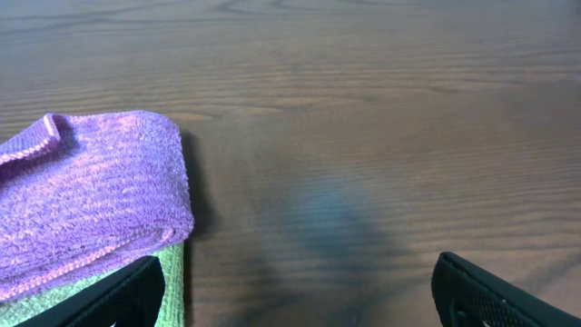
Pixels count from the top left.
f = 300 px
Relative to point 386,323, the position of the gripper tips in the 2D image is higher.
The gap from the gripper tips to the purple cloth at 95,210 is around 12.9 centimetres.
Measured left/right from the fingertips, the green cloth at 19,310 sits 14.9 centimetres left.
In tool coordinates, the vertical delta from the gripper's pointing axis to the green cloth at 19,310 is 7.1 centimetres down.
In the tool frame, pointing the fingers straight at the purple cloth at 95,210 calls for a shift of 11.0 centimetres left and 2.3 centimetres down.
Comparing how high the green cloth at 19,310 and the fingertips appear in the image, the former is lower.
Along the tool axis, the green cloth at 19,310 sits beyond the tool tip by 3.8 centimetres.
